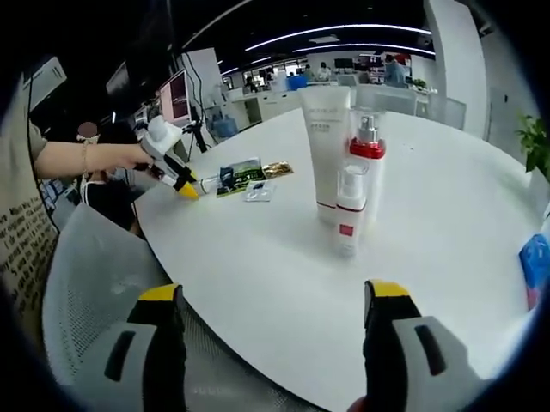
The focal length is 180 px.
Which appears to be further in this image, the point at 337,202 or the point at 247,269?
the point at 247,269

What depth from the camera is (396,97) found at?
2.519 ft

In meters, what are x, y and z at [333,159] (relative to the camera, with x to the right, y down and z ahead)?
(0.069, -0.053, 0.195)

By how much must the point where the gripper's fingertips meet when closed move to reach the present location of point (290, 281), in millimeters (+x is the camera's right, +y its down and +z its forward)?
(9, 36, 76)

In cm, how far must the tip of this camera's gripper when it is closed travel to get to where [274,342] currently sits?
8.8

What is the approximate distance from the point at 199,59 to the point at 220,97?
1.490 metres

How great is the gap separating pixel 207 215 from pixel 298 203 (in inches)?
7.02

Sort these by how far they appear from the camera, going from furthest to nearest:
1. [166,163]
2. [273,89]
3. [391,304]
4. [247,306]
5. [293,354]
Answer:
[273,89], [166,163], [247,306], [293,354], [391,304]

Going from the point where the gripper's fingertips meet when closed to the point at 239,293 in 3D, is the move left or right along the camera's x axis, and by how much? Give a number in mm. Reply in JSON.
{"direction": "left", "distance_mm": 53}

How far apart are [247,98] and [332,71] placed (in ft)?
9.627

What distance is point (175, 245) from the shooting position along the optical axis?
11.45 inches

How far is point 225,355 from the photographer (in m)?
0.139

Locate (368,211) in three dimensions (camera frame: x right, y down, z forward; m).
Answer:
(0.113, 0.007, 0.196)

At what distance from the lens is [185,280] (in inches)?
8.98

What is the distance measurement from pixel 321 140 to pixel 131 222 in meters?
0.688

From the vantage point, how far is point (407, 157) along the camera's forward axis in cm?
36.1

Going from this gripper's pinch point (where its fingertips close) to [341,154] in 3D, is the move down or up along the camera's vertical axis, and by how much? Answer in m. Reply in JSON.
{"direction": "up", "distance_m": 0.112}

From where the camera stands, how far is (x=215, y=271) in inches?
9.20

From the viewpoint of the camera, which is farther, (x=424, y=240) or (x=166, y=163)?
(x=166, y=163)

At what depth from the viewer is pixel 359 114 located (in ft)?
0.490

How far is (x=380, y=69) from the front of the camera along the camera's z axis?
284.9cm

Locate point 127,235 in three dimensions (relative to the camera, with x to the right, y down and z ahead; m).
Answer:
(-0.294, 0.061, 0.274)

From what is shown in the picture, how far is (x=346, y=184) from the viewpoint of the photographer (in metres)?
0.153

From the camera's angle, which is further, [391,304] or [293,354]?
[293,354]

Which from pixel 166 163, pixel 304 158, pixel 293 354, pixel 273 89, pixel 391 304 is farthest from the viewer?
pixel 273 89

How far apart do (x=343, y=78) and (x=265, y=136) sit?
3.218 m

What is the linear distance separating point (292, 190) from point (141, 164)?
0.330 metres
